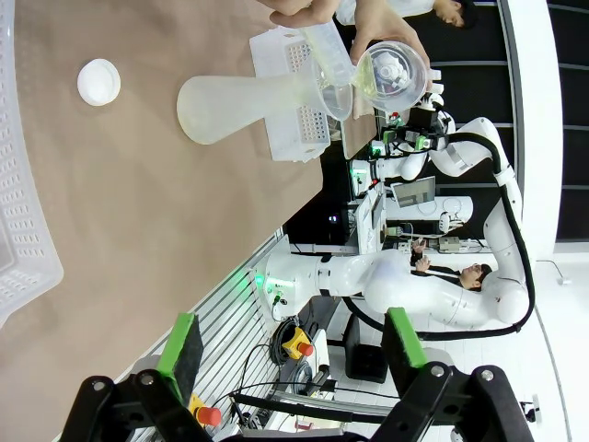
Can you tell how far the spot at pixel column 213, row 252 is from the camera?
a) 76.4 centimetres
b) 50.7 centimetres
b
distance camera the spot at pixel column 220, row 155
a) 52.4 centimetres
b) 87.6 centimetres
a
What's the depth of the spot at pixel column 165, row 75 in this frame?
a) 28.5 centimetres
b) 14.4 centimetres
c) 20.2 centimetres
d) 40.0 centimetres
d
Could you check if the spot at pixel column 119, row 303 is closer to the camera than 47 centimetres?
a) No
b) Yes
b
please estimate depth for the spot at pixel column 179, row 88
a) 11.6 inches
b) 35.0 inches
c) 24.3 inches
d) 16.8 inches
d
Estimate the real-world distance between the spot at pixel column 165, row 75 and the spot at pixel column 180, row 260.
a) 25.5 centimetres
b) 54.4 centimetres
a
